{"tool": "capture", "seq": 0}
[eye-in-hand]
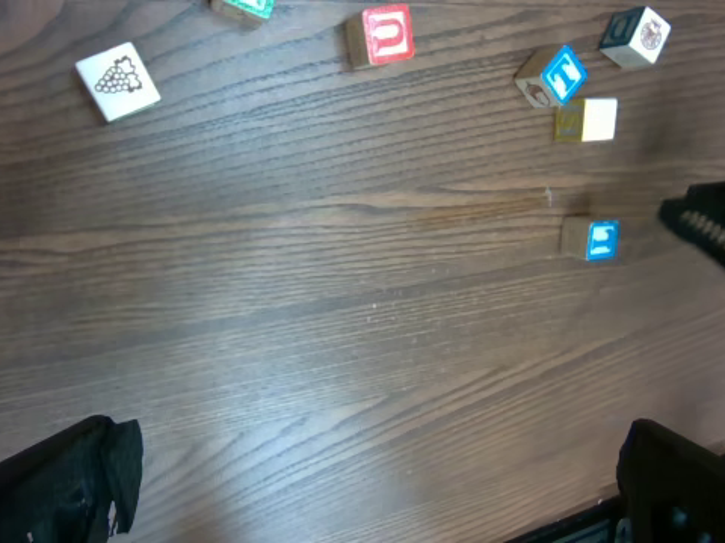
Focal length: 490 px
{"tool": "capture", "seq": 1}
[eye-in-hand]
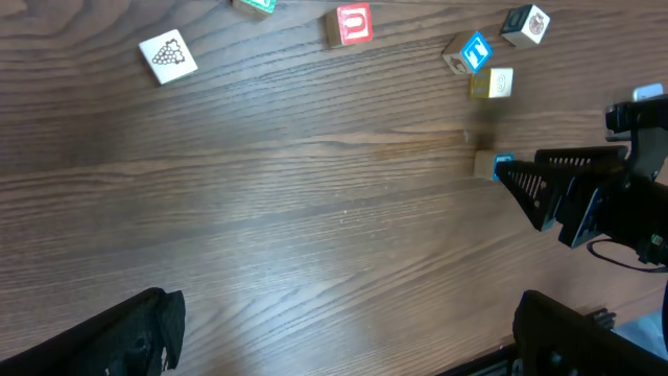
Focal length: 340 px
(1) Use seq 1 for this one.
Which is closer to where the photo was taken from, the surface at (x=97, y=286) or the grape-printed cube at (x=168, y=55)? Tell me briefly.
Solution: The grape-printed cube at (x=168, y=55), I think.
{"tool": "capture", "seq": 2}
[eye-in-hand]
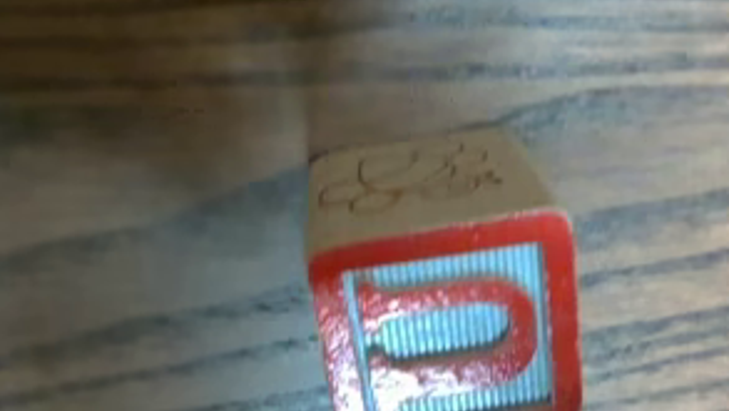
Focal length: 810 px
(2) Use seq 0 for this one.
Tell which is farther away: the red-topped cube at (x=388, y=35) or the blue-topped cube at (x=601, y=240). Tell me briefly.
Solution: The farther one is the blue-topped cube.
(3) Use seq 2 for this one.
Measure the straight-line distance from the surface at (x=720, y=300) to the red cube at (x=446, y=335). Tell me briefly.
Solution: Roughly 5.9 centimeters.
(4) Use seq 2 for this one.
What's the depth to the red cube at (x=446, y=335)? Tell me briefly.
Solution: 9.3 centimeters.
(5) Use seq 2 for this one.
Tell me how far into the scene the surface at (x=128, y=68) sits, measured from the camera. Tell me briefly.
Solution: 11.0 centimeters or so.
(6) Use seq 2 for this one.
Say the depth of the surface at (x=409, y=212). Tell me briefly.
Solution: Depth: 9.2 centimeters.
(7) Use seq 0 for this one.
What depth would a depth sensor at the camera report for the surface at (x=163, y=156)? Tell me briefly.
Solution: It's roughly 29.2 centimeters from the lens.
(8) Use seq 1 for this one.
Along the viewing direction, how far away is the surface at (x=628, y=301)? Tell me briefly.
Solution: That's 64.4 centimeters.
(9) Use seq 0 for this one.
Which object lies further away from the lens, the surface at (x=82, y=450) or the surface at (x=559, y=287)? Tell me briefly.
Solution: The surface at (x=559, y=287), it's more distant.
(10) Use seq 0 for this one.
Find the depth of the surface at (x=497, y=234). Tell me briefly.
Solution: The depth is 39.4 centimeters.
